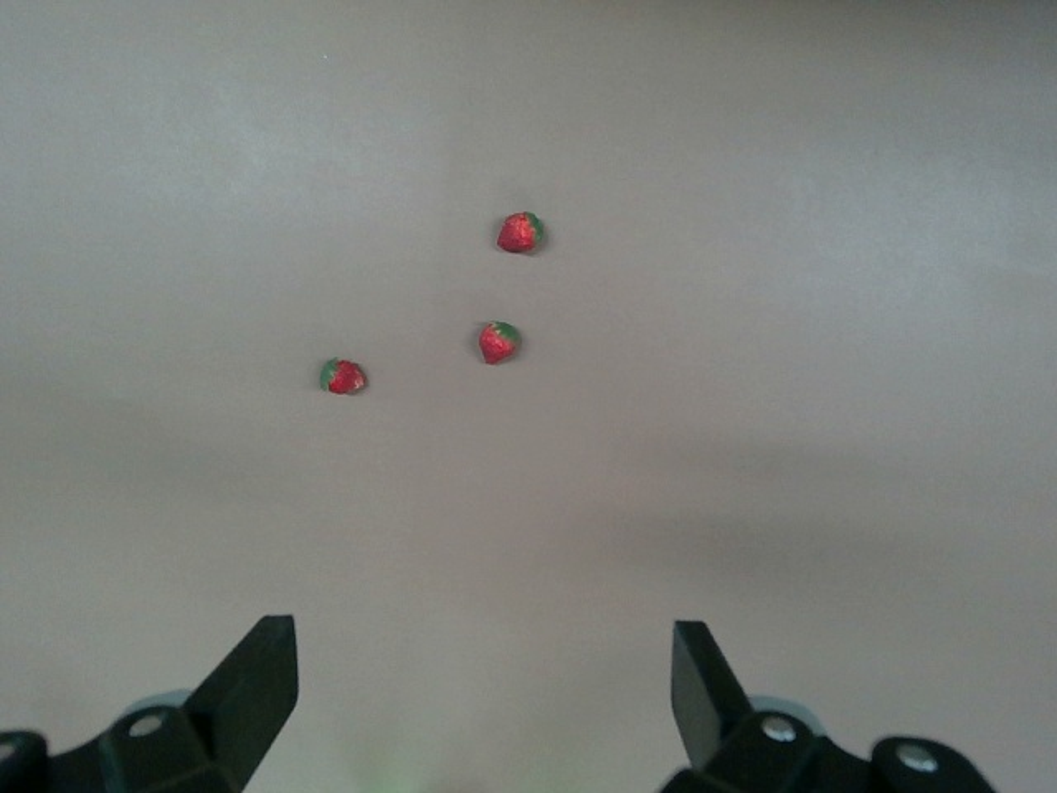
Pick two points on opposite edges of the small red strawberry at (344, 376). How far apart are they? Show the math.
Real span ≈ 3.8 cm
Endpoints: (321, 376), (365, 376)
Span in the image = 365 − 321 = 44 px
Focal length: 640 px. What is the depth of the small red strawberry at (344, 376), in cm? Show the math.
Distance from the camera = focal length × real span ÷ span in the image = 640 × 3.8 ÷ 44 = 55.3 cm
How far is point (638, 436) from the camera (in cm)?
58.4
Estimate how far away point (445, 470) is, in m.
0.590
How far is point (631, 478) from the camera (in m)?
0.592
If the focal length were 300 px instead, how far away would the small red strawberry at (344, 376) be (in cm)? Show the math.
Distance from the camera = focal length × real span ÷ span in the image = 300 × 3.8 ÷ 44 = 25.9 cm
